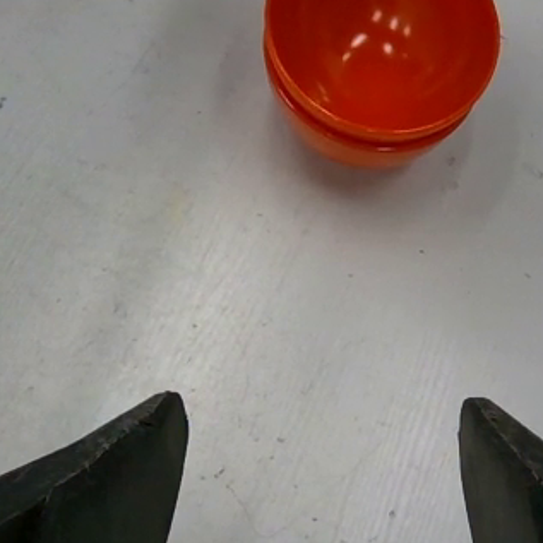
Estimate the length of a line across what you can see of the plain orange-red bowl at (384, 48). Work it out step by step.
Real span ≈ 11.2 cm
Edges: (265, 15), (497, 51)
Apparent span = √((497 − 265)² + (51 − 15)²) = 235 px
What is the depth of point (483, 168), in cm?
39.7
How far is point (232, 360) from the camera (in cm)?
33.9
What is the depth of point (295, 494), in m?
0.327
